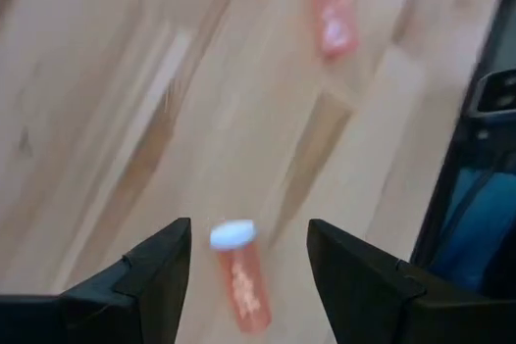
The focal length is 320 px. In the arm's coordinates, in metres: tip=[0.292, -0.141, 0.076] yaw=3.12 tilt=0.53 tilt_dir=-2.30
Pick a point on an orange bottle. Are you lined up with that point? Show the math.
Orange bottle: at (232, 239)
Where the gripper would land: (191, 216)
Gap right in the picture ≈ 0.023 m
Gap up in the picture ≈ -0.014 m
Picture right, in the arm's axes = (cos(yaw), sin(yaw)) = (cos(3.12), sin(3.12)) = (-1.000, 0.022)
Picture up, in the arm's axes = (-sin(yaw), cos(yaw)) = (-0.022, -1.000)
Move = gap right × picture right + gap up × picture up = 0.023 × (-1.000, 0.022) + (-0.014) × (-0.022, -1.000) = (-0.023, 0.015) m
New position = tip + move = (0.292, -0.141) + (-0.023, 0.015) = (0.269, -0.126) m
Distance to move = √((-0.023)² + 0.015²) = 0.027 m
Lined up (within 0.02 m)? 0.027 ≥ 0.02, so no
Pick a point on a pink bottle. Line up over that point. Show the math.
Pink bottle: at (338, 33)
Where the gripper would land: (191, 216)
Gap right in the picture ≈ 0.108 m
Gap up in the picture ≈ 0.130 m
Picture right, in the arm's axes = (cos(yaw), sin(yaw)) = (cos(3.12), sin(3.12)) = (-1.000, 0.022)
Picture up, in the arm's axes = (-sin(yaw), cos(yaw)) = (-0.022, -1.000)
Move = gap right × picture right + gap up × picture up = 0.108 × (-1.000, 0.022) + 0.130 × (-0.022, -1.000) = (-0.111, -0.128) m
New position = tip + move = (0.292, -0.141) + (-0.111, -0.128) = (0.181, -0.269) m
Distance to move = √((-0.111)² + (-0.128)²) = 0.169 m
Lined up before moving (within 0.02 m)? 0.169 ≥ 0.02, so no
